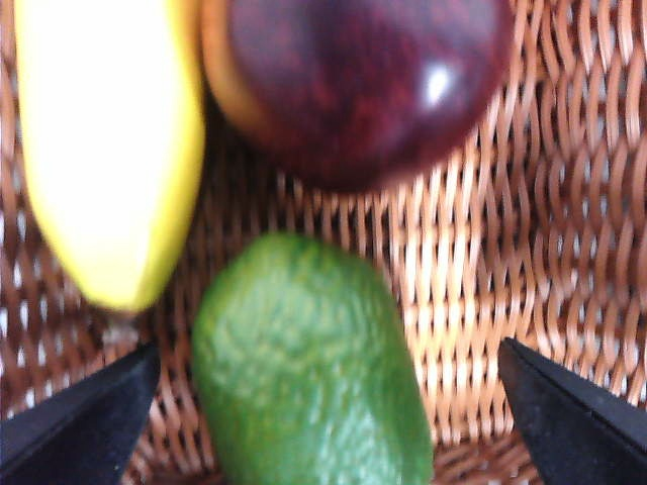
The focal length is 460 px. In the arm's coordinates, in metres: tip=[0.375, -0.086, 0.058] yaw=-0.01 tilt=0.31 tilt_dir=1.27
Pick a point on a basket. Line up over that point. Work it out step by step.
Basket: at (526, 253)
Going straight down, the gripper lands at: (334, 352)
Error right in the image ≈ 0.066 m
Error up in the image ≈ 0.025 m
Image right, in the arm's axes = (cos(yaw), sin(yaw)) = (cos(-0.01), sin(-0.01)) = (1.000, -0.010)
Image up, in the arm's axes = (-sin(yaw), cos(yaw)) = (0.010, 1.000)
Move = error right · image right + error up · image up = 0.066 · (1.000, -0.010) + 0.025 · (0.010, 1.000) = (0.066, 0.024) m
Goal = tip + move = (0.375, -0.086) + (0.066, 0.024) = (0.441, -0.062) m
Length of the move = √(0.066² + 0.024²) = 0.070 m
Lined up before moving (within 0.02 m)? 0.070 ≥ 0.02, so no
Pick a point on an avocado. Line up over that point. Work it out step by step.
Avocado: at (308, 369)
Going straight down, the gripper lands at: (334, 352)
Error right in the image ≈ -0.008 m
Error up in the image ≈ 0.005 m (as if seen from straight overhead; perspective puts the point's pixel below the landing spot)
Image right, in the arm's axes = (cos(yaw), sin(yaw)) = (cos(-0.01), sin(-0.01)) = (1.000, -0.010)
Image up, in the arm's axes = (-sin(yaw), cos(yaw)) = (0.010, 1.000)
Move = error right · image right + error up · image up = -0.008 · (1.000, -0.010) + 0.005 · (0.010, 1.000) = (-0.008, 0.005) m
Goal = tip + move = (0.375, -0.086) + (-0.008, 0.005) = (0.367, -0.081) m
Length of the move = √((-0.008)² + 0.005²) = 0.009 m
Lined up before moving (within 0.02 m)? 0.009 < 0.02, so yes
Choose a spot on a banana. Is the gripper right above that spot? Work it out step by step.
Banana: at (106, 141)
Going straight down, the gripper lands at: (334, 352)
Error right in the image ≈ -0.051 m
Error up in the image ≈ 0.053 m
Image right, in the arm's axes = (cos(yaw), sin(yaw)) = (cos(-0.01), sin(-0.01)) = (1.000, -0.010)
Image up, in the arm's axes = (-sin(yaw), cos(yaw)) = (0.010, 1.000)
Move = error right · image right + error up · image up = -0.051 · (1.000, -0.010) + 0.053 · (0.010, 1.000) = (-0.050, 0.054) m
Goal = tip + move = (0.375, -0.086) + (-0.050, 0.054) = (0.325, -0.032) m
Length of the move = √((-0.050)² + 0.054²) = 0.074 m
Lined up (within 0.02 m)? 0.074 ≥ 0.02, so no
